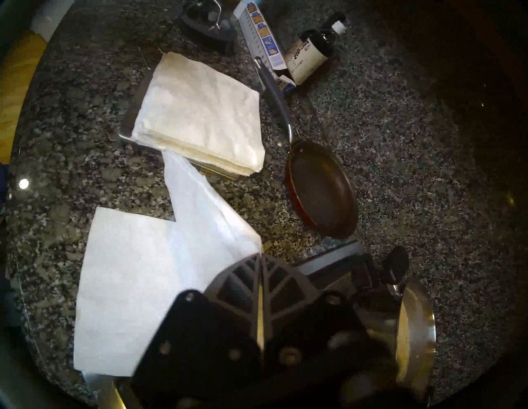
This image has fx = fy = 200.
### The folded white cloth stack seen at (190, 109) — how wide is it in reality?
Roughly 17 cm

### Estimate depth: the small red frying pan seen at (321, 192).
Roughly 42 cm

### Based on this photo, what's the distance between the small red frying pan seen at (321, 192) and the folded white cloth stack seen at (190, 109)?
Roughly 29 cm

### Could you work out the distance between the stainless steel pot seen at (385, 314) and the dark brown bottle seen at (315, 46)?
Roughly 54 cm

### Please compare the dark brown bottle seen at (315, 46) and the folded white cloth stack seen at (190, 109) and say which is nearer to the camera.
The folded white cloth stack

